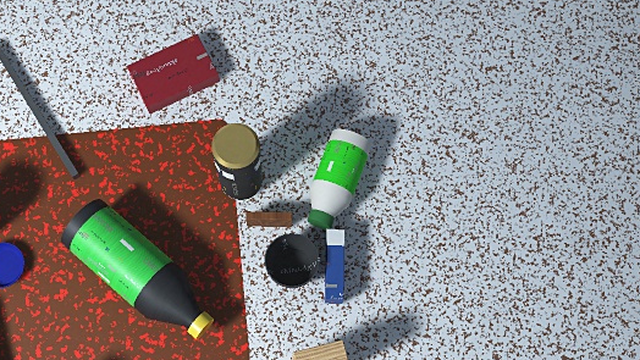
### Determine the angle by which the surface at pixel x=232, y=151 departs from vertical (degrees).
90

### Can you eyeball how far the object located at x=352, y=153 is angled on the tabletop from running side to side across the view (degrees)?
70

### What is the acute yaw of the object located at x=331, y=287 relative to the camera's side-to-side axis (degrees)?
89

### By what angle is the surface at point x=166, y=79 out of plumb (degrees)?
90

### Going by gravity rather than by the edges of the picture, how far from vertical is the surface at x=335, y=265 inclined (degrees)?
90

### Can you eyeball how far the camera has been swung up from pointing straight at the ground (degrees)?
17

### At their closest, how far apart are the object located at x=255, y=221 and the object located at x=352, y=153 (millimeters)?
18

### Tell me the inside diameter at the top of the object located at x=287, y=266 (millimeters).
60

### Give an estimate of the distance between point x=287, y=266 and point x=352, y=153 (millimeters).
155

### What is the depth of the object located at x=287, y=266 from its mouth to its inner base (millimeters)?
40

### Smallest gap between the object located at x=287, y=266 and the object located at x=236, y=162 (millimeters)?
68

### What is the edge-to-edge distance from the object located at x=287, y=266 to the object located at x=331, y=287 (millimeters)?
10

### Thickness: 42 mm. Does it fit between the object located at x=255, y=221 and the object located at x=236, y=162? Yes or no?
No.

